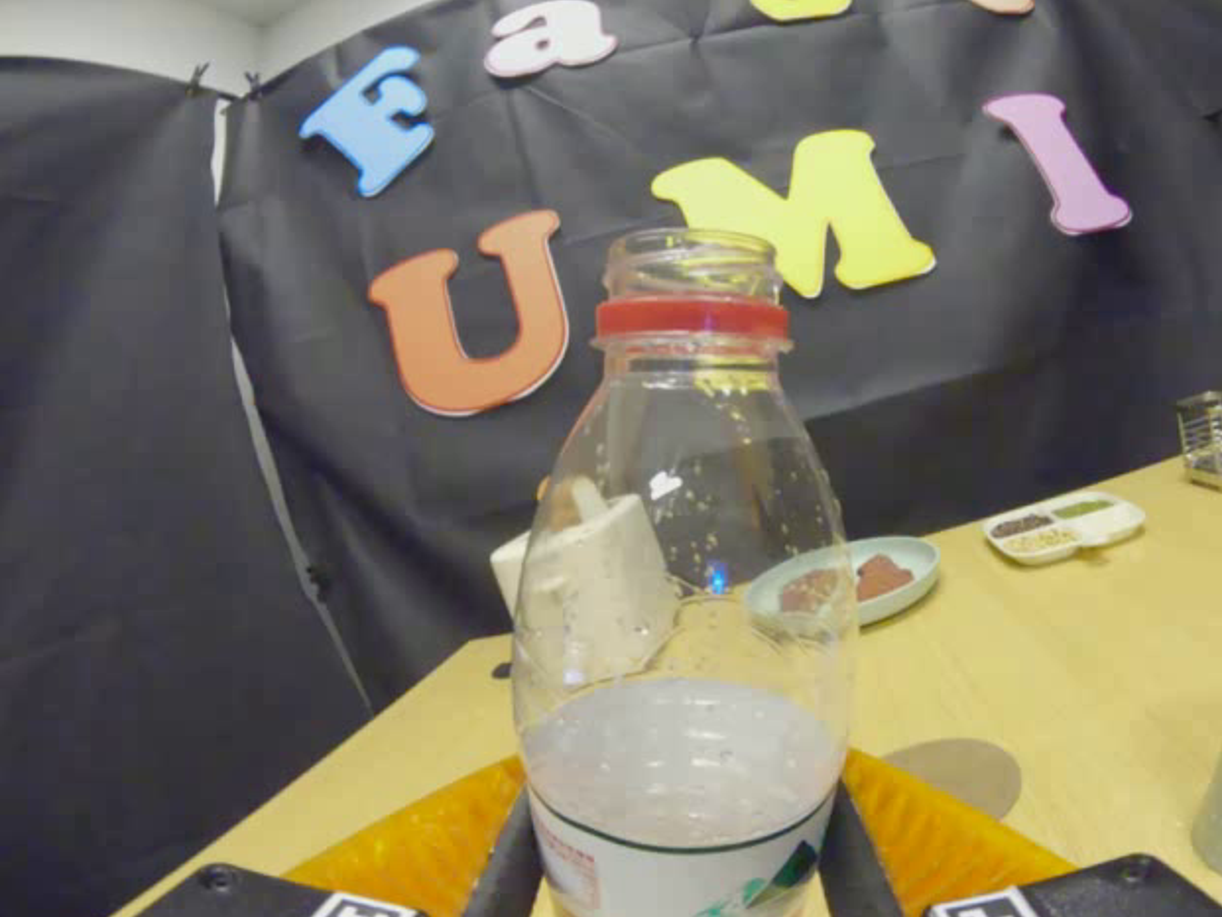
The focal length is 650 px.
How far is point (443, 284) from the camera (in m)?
0.861
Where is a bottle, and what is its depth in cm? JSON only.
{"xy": [687, 589], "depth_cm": 9.8}
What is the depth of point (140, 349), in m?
0.702
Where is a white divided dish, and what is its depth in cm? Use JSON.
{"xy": [1091, 516], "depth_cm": 57.3}
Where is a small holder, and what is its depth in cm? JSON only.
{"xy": [1221, 422], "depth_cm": 51.5}
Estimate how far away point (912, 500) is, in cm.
79.3
